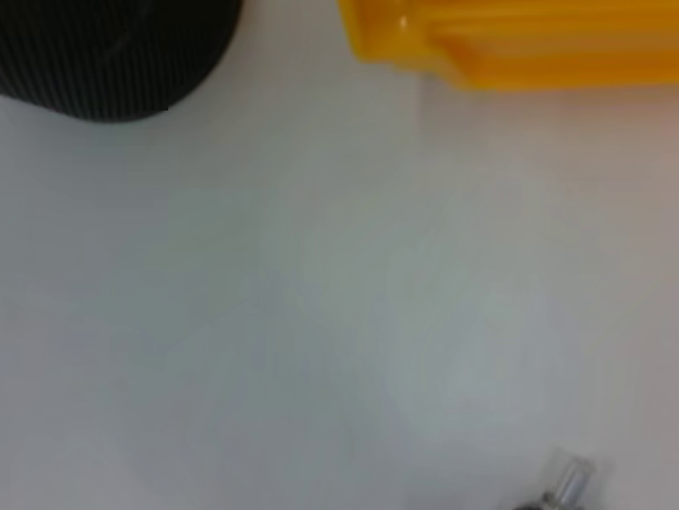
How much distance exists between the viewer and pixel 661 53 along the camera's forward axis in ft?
0.50

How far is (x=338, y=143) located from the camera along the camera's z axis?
0.692ft

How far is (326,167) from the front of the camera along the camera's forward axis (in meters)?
0.21

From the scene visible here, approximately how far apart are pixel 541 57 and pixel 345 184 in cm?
6.7

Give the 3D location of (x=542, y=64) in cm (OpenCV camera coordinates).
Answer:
(4.2, -4.0, 16.3)

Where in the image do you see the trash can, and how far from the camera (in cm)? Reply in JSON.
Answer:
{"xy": [538, 9], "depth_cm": 13.9}

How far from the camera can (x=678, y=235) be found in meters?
0.19

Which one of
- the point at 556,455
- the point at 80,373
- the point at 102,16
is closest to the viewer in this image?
the point at 102,16

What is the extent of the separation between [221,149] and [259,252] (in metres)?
0.03

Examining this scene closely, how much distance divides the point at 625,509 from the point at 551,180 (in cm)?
8.3

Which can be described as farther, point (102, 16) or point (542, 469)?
point (542, 469)

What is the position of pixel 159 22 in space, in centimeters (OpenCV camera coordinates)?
(-4.3, -5.6, 18.8)

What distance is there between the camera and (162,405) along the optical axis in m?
0.22

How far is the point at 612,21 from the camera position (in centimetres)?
13.7

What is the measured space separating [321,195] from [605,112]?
0.08 meters

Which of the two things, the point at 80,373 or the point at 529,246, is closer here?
the point at 529,246

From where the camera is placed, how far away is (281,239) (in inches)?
8.45

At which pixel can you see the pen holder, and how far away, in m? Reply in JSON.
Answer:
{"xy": [77, 23], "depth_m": 0.166}

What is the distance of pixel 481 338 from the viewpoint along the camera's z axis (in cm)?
20.1
